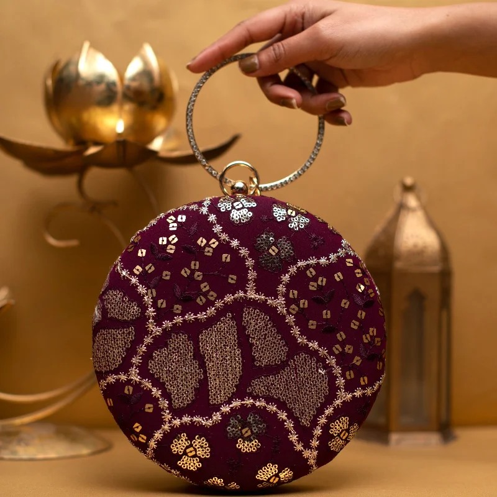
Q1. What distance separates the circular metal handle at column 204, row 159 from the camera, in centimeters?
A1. ~70.8 cm

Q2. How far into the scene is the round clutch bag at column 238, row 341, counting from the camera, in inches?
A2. ~25.2 in

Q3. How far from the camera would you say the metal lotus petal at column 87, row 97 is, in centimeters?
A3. ~77.2 cm

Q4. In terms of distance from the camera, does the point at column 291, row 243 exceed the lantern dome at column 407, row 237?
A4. No

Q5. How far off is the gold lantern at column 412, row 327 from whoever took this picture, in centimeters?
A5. ~84.3 cm

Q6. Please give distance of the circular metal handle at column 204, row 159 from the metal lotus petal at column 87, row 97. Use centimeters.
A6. ~12.1 cm

